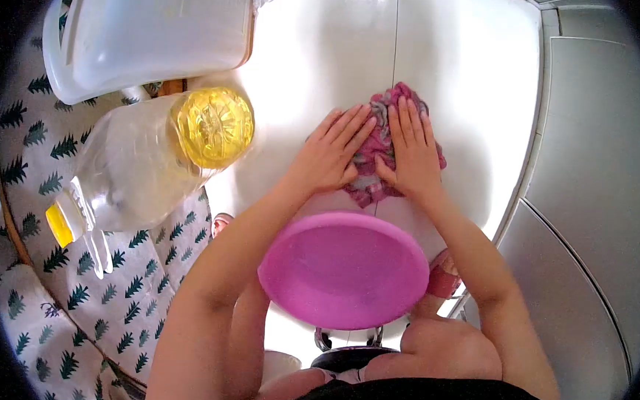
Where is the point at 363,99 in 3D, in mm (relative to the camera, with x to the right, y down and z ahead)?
(71, -167, 344)

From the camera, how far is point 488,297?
241 mm

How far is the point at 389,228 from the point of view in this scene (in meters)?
0.35

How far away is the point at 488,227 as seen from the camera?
41.7 cm

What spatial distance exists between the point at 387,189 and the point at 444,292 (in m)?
0.31

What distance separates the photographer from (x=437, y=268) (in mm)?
475

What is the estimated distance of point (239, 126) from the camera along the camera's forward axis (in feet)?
1.22

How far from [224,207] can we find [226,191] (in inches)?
1.93

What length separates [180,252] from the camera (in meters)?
0.41

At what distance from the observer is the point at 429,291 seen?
1.585 ft

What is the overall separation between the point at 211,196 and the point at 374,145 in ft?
1.21

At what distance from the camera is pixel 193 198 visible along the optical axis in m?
0.43

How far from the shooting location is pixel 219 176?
1.482 ft

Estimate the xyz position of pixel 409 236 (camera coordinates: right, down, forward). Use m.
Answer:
(0.144, 0.059, 0.346)

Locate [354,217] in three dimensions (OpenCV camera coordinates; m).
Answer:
(0.054, 0.028, 0.360)
